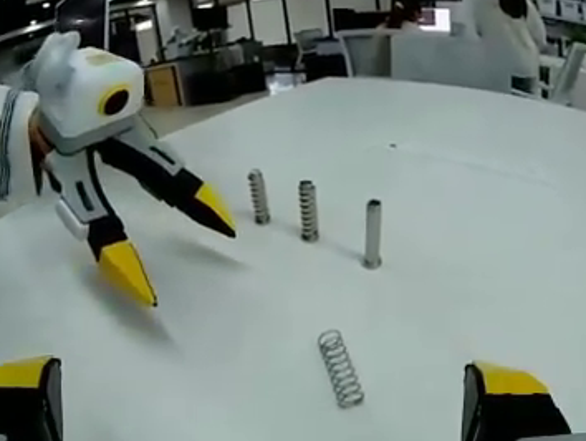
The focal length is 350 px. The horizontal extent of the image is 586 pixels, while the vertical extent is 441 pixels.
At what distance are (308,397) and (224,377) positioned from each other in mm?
56

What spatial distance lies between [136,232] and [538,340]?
40.6 centimetres

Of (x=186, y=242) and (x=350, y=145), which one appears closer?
(x=186, y=242)

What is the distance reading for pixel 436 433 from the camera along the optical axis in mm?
157

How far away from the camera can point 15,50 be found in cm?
417.5

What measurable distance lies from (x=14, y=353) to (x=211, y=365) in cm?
18.3

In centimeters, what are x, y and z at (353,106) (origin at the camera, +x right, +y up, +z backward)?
(14.3, 25.9, -77.3)

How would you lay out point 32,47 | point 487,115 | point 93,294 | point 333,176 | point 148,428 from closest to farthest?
point 148,428 → point 93,294 → point 333,176 → point 487,115 → point 32,47

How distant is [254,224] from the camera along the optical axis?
0.367m

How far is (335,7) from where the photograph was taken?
5224 mm

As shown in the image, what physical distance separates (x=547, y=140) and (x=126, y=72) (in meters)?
0.672

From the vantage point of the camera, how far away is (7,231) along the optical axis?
1.376 feet

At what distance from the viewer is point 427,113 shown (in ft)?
2.255

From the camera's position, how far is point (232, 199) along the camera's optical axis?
0.420m

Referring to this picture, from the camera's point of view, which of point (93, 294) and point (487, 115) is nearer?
point (93, 294)

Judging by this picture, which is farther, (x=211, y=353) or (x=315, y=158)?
(x=315, y=158)

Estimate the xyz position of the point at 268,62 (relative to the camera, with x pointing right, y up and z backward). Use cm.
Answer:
(-34.7, 256.6, -528.9)

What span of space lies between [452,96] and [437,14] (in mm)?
2589

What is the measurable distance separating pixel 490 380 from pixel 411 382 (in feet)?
0.388

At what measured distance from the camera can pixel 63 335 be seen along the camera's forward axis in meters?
0.237

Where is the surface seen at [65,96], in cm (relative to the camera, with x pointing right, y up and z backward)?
(-15.0, 8.3, -18.8)

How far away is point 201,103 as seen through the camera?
4.781 metres

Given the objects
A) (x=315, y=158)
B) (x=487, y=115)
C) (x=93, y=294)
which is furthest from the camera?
(x=487, y=115)
